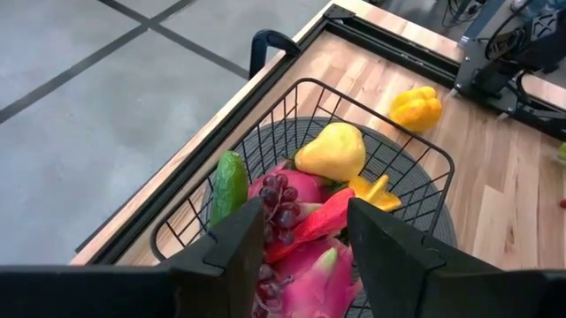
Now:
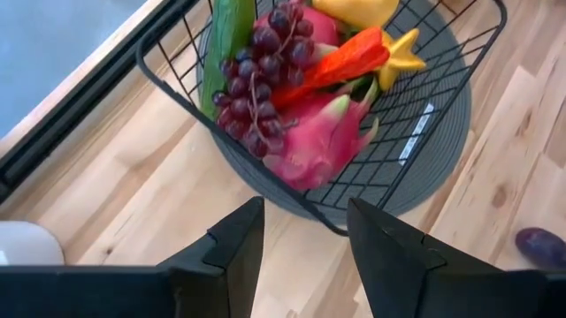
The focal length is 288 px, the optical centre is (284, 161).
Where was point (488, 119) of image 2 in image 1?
[474, 238]
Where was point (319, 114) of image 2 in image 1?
[312, 269]
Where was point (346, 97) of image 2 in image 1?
[333, 250]
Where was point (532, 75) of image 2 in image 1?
[500, 192]
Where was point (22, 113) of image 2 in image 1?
hidden
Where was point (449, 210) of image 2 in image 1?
out of view
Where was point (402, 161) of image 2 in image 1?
hidden
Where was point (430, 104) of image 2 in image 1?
hidden
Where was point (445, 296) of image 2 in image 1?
on the gripper
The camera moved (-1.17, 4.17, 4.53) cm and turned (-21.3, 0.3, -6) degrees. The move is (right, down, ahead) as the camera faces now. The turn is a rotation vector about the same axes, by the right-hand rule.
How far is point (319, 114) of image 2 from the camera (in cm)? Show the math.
In image 1: (312, 269)
Lens distortion: small
Corrected for the turn = (312, 269) rotated by (21.3, -0.3, 6) degrees = (303, 159)
Parallax in y = 159 - 114 = 45 px
Pixels from centre = 159 - 161 = -2 px
Depth = (focal length * move down - pixels from centre * move ahead) / parallax = (288 * 4.17 - (-2) * 4.53) / 45 = (1200.96 - (-9.06)) / 45 = 1210.02 / 45 = 26.9 cm
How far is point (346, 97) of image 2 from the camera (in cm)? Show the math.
In image 1: (333, 250)
Lens distortion: small
Corrected for the turn = (333, 250) rotated by (21.3, -0.3, 6) degrees = (326, 145)
Parallax in y = 145 - 97 = 48 px
Pixels from centre = 145 - 161 = -16 px
Depth = (focal length * move down - pixels from centre * move ahead) / parallax = (288 * 4.17 - (-16) * 4.53) / 48 = (1200.96 - (-72.48)) / 48 = 1273.44 / 48 = 26.5 cm
